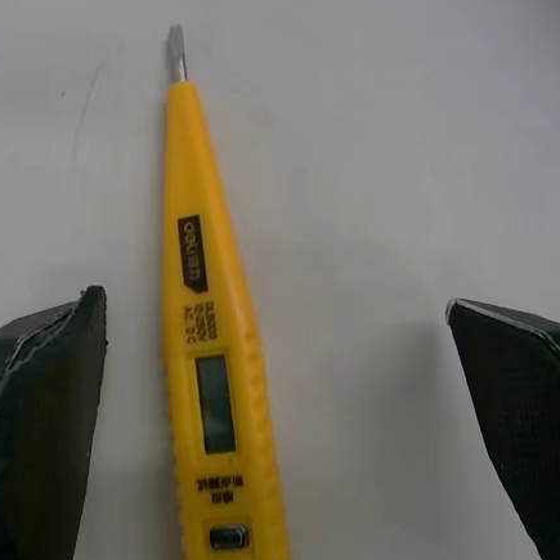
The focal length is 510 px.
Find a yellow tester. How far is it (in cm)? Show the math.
Position in the image: (206, 375)
Opposite edges: (163, 322), (253, 313)
Apparent span = √((253 - 163)² + (322 - 313)²) = 90 px
True span ≈ 1.7 cm
Distance from the camera = focal length × true span / apparent span = 510 × 1.7 / 90 = 9.6 cm
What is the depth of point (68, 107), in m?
0.11
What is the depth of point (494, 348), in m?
0.08
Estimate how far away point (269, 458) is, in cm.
9.0
